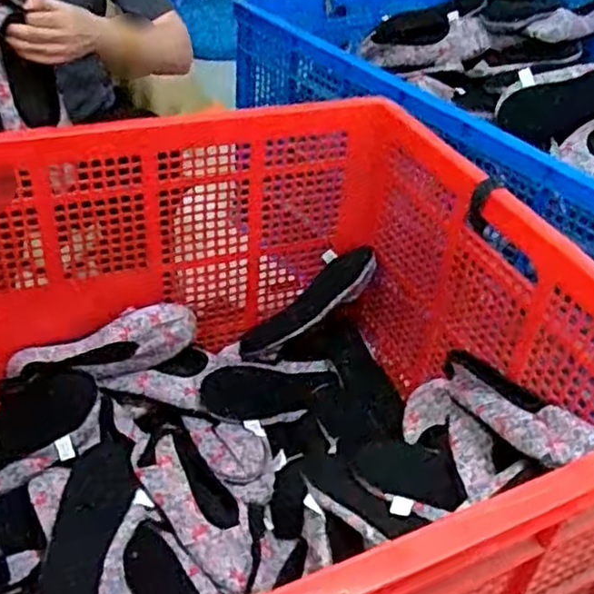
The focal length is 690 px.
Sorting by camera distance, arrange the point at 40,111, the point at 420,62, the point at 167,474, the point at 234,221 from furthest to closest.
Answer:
the point at 420,62 > the point at 40,111 > the point at 234,221 > the point at 167,474

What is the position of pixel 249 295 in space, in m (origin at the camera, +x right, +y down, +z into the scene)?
(-0.078, -0.003, 1.141)

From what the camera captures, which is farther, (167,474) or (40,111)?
(40,111)

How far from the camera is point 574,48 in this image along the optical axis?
1.407 meters

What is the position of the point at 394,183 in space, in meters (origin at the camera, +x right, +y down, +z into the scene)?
(0.156, -0.182, 1.090)

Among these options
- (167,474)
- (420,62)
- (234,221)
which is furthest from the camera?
(420,62)

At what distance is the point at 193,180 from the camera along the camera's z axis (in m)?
0.972

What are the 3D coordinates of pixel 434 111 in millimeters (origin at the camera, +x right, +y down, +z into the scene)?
(247, -334, 1220)

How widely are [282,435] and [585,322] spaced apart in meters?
0.510

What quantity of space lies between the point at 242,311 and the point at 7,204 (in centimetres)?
41.5

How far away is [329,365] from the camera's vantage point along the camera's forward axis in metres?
1.206

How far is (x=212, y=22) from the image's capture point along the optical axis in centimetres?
265.3

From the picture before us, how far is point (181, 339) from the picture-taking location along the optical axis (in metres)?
1.027

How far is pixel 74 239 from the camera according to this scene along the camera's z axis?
0.954 metres

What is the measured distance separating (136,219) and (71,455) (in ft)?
1.110

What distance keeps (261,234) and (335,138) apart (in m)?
0.190

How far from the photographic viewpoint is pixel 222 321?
1148 millimetres

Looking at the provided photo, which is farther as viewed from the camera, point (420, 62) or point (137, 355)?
point (420, 62)

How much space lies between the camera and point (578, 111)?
125.0 centimetres

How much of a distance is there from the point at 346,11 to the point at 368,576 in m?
1.785

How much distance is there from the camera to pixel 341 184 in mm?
1085

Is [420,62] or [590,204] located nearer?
[590,204]

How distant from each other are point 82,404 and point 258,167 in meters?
0.440
